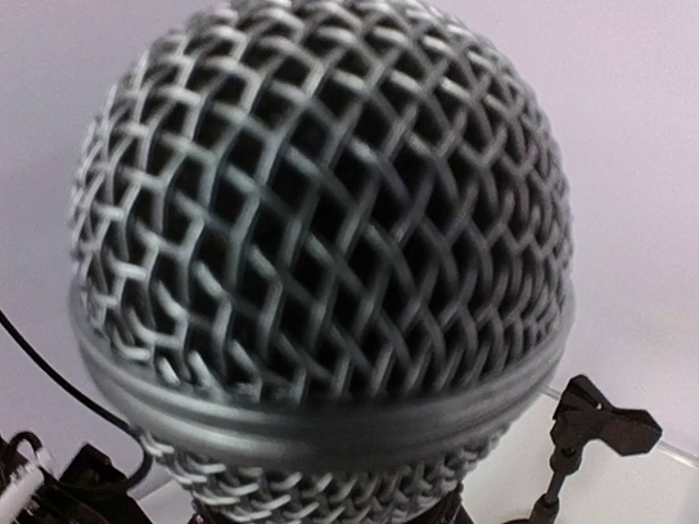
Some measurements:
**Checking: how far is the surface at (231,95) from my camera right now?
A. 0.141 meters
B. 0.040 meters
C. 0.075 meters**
B.

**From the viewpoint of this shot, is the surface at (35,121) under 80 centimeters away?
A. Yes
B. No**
A.

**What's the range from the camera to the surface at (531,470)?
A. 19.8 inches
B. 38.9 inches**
A.

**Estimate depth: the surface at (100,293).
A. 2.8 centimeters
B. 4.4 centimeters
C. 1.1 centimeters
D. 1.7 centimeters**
B.

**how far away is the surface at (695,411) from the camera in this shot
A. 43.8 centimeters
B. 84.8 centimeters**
A.

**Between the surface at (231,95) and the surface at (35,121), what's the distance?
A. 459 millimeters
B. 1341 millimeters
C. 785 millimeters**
A.

